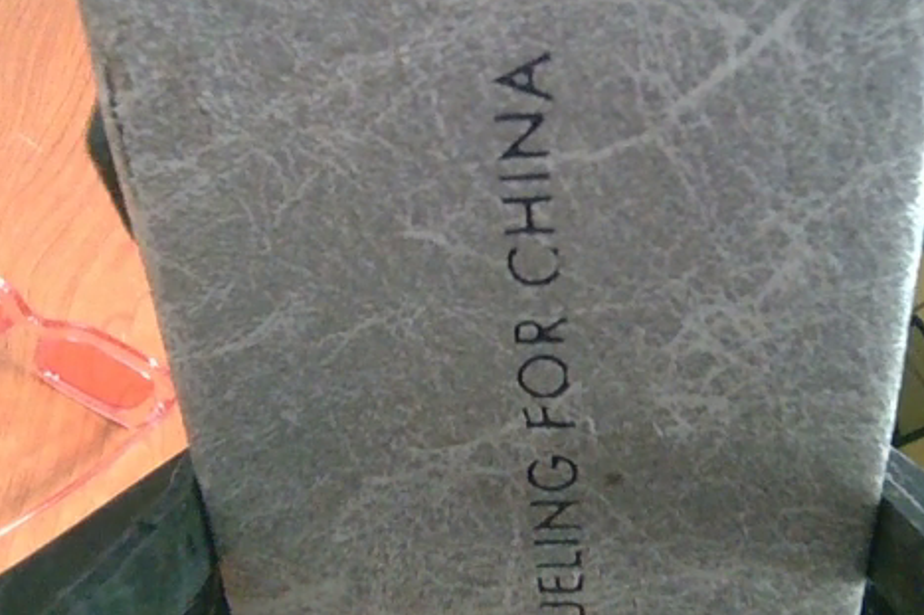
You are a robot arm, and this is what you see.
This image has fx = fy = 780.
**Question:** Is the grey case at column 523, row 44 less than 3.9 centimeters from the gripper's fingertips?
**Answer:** no

